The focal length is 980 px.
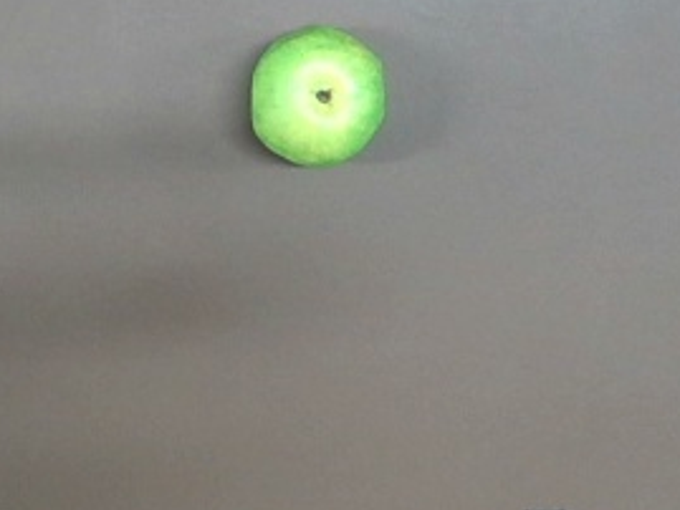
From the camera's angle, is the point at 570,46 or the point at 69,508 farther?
the point at 69,508

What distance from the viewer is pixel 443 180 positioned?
1.962 feet

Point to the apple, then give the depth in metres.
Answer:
(319, 99), 0.519 metres

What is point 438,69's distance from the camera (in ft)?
1.903

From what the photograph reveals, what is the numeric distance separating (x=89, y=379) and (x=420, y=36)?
0.981ft

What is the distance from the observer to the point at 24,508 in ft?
2.127

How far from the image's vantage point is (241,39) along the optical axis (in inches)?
22.52

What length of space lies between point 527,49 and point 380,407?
242 millimetres

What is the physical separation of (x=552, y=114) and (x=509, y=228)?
2.92 inches

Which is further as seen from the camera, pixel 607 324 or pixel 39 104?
pixel 607 324

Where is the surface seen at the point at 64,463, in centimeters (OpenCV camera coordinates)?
(-18.0, 13.5, 64.0)

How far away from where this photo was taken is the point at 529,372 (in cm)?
63.2

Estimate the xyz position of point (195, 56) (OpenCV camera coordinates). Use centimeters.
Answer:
(-8.6, -11.9, 57.4)

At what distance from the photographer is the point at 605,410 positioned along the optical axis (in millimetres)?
641

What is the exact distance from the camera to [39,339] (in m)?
0.618

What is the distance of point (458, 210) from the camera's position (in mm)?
603

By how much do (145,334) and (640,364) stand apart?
12.34 inches

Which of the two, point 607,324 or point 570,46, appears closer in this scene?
point 570,46
